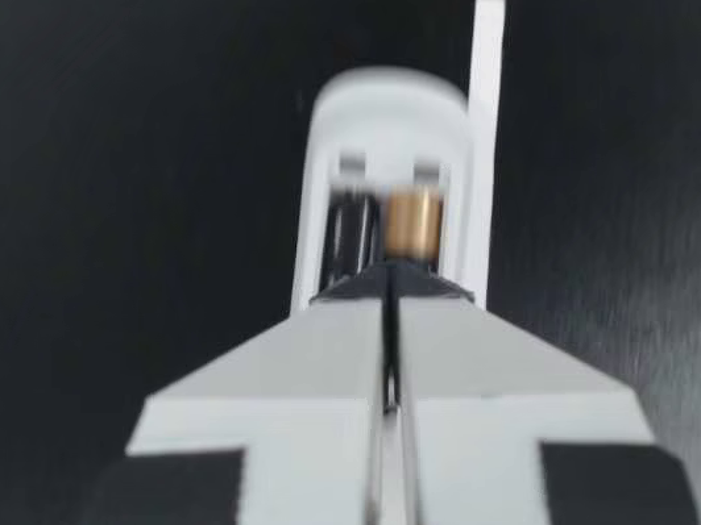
### What's the distance to the strip at (488, 129) from the camera position? [mm]
241 millimetres

### What's the distance to the surface at (278, 28) from the camera position? [mm]
251 millimetres

### What's the distance to the surface at (688, 11) from the camera position? [mm]
248 millimetres

### What's the distance to the surface at (584, 283) from the camera position? [mm]
232 millimetres

### What's the distance to the surface at (658, 50) from the camera position? [mm]
245 millimetres

